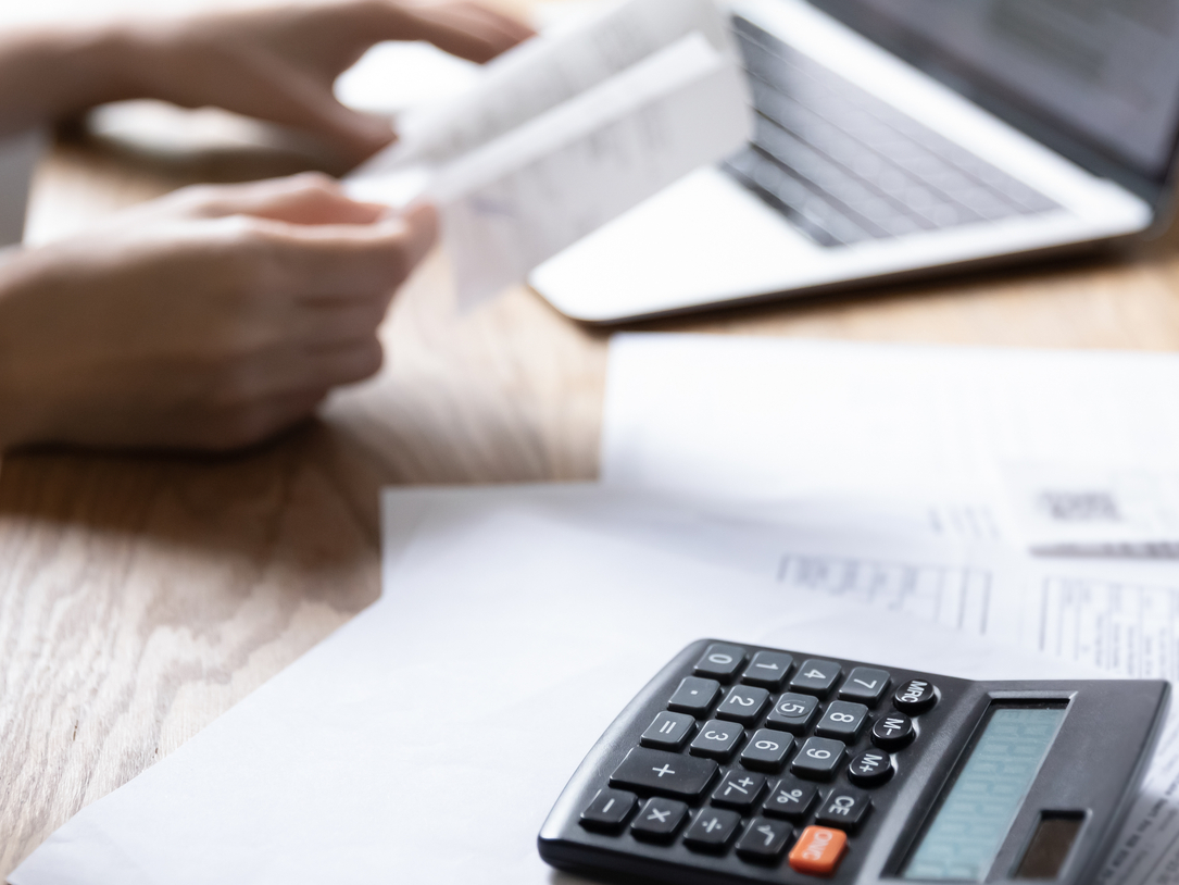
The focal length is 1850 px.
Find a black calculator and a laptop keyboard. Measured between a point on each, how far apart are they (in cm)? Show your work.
Black calculator: at (860, 789), depth ≈ 41.3 cm
Laptop keyboard: at (857, 157), depth ≈ 70.5 cm
Difference across the image ≈ 20.4 cm
Depth difference = 70.5 - 41.3 = 29.2 cm
Total distance = sqrt(difference across the image^2 + depth difference^2) = sqrt(20.4^2 + 29.2^2) = 35.6 cm
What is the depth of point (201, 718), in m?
0.46
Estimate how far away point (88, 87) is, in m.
0.74
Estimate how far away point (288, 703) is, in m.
0.46
